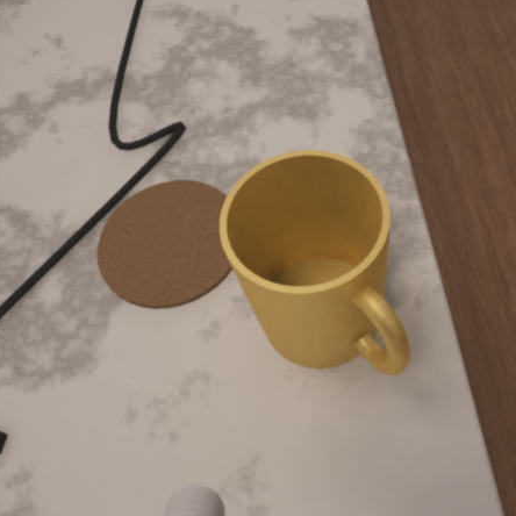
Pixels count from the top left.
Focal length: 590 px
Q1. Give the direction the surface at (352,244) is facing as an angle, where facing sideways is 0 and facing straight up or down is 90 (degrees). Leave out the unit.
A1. 2

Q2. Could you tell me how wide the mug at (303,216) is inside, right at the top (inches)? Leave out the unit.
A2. 2.7

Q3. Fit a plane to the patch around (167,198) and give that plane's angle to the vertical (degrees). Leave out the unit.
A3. 90

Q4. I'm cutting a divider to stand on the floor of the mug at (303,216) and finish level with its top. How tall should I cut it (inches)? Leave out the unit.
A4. 3.6

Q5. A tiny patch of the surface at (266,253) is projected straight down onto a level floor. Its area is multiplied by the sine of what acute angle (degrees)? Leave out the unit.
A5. 2

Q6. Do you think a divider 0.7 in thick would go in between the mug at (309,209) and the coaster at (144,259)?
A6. Yes.

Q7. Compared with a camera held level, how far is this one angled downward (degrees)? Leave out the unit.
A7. 59

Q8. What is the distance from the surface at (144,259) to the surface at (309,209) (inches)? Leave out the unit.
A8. 4.6

